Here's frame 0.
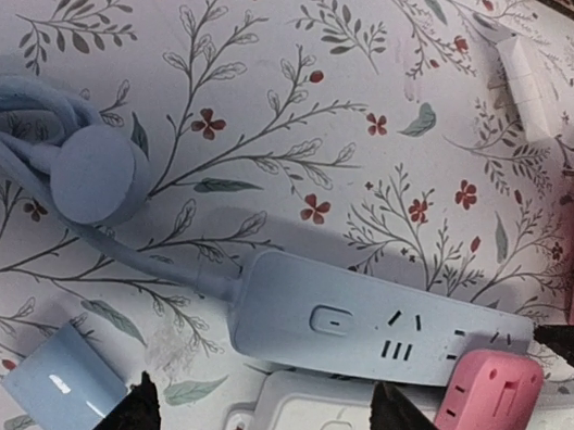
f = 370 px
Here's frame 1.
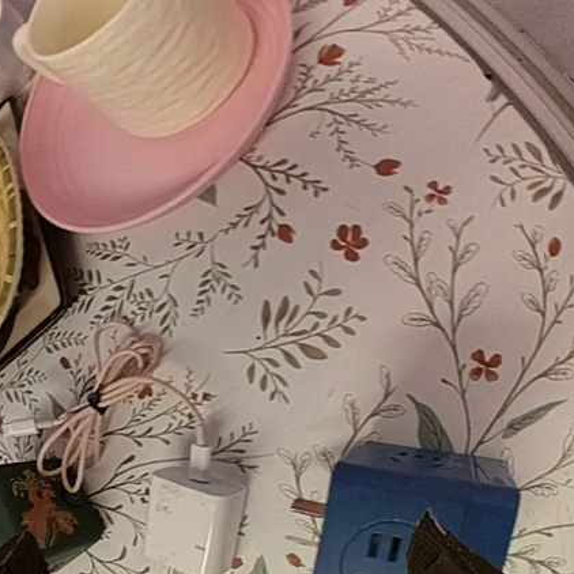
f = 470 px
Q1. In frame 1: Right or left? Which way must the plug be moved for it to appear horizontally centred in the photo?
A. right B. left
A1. A

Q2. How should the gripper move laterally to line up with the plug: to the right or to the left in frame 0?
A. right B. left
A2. A

